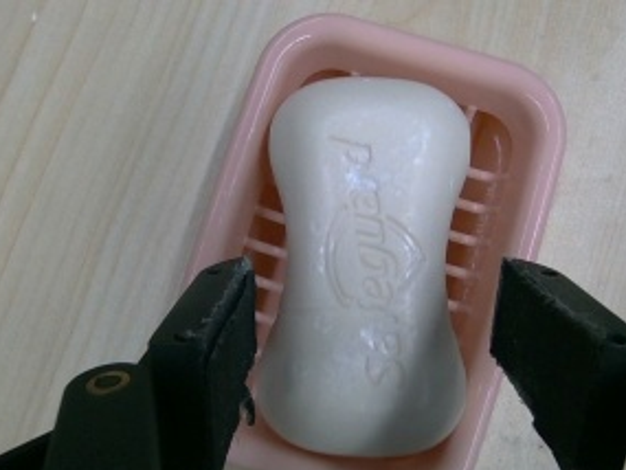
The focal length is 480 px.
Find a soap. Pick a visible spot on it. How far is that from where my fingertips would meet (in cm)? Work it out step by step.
Where the fingertips would meet: at (374, 295), depth: about 11.4 cm
Soap: at (361, 378), depth: about 10.3 cm
Forward = object depth - fingertip depth = 10.3 - 11.4 = -1.1 cm
Right of the fingertips: about -0.4 cm
Down from the fingertips: about 1.7 cm
Total distance = sqrt(forward^2 + right^2 + down^2) = sqrt((-1.1)^2 + (-0.4)^2 + 1.7^2) = 2.1 cm
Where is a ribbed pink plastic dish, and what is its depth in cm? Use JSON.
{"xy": [328, 47], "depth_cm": 12.8}
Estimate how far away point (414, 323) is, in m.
0.105
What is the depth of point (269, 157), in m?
0.119
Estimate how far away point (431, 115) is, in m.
0.109
